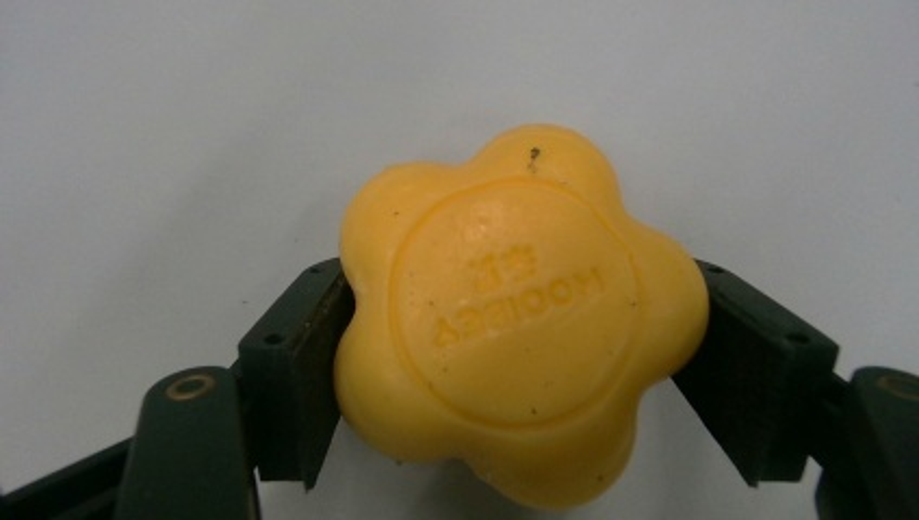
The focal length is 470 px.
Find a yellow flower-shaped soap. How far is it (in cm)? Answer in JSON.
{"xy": [532, 313], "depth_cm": 6.7}
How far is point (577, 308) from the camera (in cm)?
6.7
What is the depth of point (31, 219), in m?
0.114
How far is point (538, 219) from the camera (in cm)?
6.8
